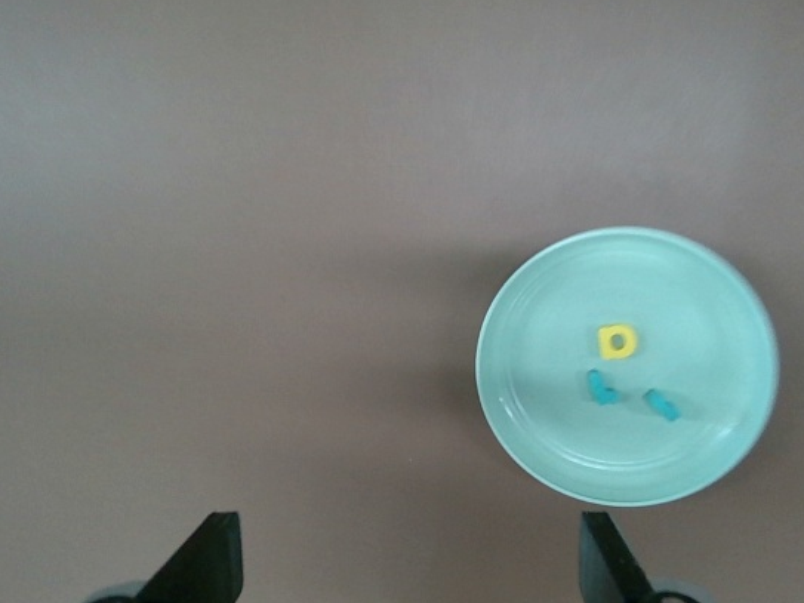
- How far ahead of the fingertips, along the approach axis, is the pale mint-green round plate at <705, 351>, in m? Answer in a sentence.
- The pale mint-green round plate at <705, 351> lies ahead of the gripper tips, along the gripper axis, by 0.232 m.
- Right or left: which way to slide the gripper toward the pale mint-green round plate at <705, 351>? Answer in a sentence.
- To center on the pale mint-green round plate at <705, 351>, the arm must translate right.
